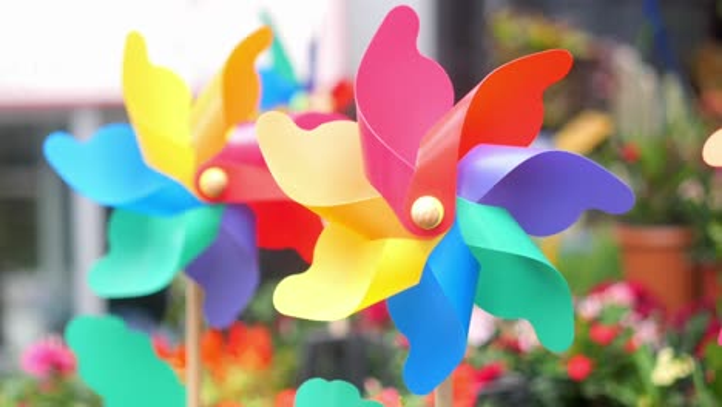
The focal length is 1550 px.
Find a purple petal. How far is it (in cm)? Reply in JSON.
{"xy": [540, 185], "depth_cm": 95.3}
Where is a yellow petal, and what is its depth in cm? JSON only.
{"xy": [350, 275], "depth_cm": 94.8}
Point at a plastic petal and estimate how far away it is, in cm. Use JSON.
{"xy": [398, 105], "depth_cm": 96.8}
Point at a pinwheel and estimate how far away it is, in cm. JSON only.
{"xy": [435, 201], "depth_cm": 94.6}
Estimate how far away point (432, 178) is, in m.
0.948
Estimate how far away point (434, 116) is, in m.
0.975
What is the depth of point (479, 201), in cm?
95.1
